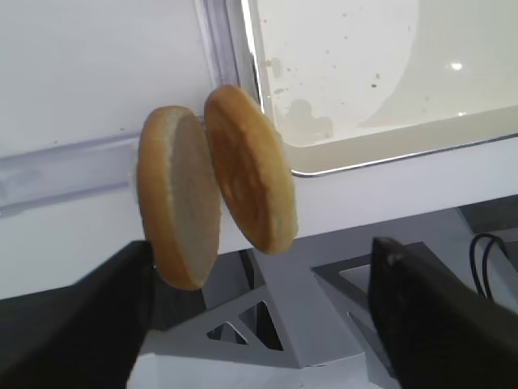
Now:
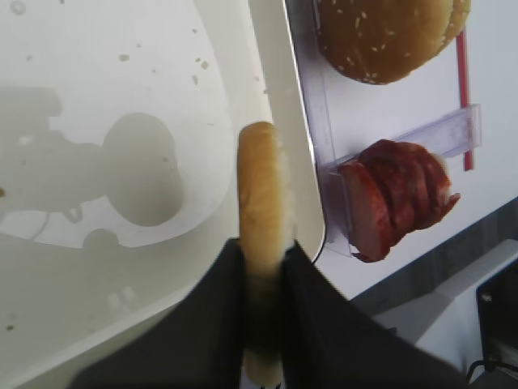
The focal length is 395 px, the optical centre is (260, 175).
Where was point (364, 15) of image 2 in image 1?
out of view
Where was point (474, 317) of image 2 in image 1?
out of view
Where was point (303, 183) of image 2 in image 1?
out of view
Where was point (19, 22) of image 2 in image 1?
out of view
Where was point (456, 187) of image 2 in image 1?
out of view
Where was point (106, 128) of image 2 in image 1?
out of view
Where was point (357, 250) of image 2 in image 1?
out of view
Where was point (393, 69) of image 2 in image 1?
out of view
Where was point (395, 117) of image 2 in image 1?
out of view
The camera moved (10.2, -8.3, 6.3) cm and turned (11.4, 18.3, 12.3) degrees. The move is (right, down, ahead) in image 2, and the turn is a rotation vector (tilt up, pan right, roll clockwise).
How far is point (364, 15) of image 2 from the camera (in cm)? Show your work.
Match in image 1: out of view, so can't triangulate
Estimated depth ≈ 19.5 cm
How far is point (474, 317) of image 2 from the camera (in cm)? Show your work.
Match in image 1: out of view, so can't triangulate
Estimated depth ≈ 35.9 cm
